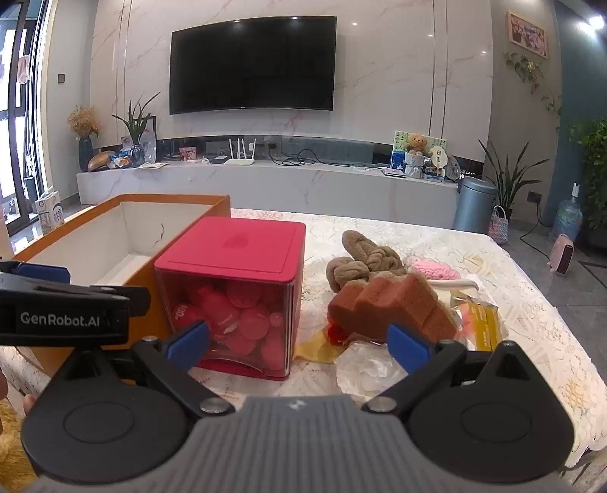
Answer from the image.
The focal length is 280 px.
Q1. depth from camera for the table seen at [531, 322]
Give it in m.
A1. Around 0.313 meters.

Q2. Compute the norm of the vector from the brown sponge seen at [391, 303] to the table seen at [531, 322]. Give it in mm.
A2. Around 332 millimeters.

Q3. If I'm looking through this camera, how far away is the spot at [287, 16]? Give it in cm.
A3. Around 136.0 centimeters.

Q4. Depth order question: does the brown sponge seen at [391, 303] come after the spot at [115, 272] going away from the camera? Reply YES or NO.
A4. NO.

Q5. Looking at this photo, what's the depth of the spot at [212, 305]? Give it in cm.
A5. Around 21.8 centimeters.

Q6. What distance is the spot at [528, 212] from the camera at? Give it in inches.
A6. Around 71.5 inches.

